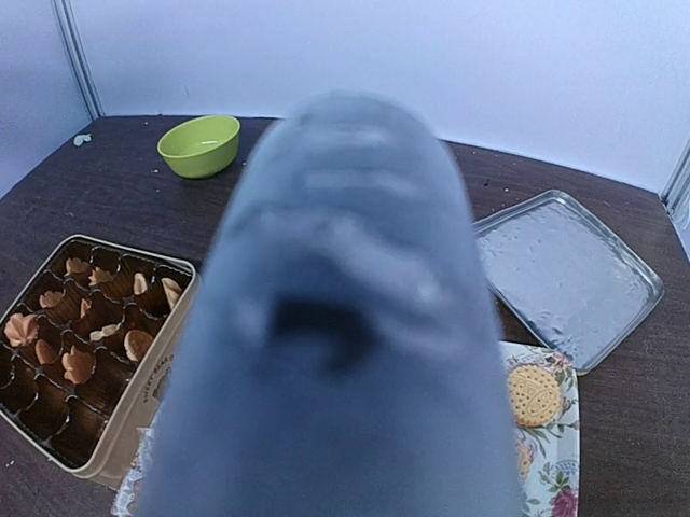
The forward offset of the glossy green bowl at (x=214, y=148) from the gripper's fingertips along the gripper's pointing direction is 0.355 metres.
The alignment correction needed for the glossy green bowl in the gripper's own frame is 0.164 metres to the left and 0.043 metres up.
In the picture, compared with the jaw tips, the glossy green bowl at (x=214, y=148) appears higher.
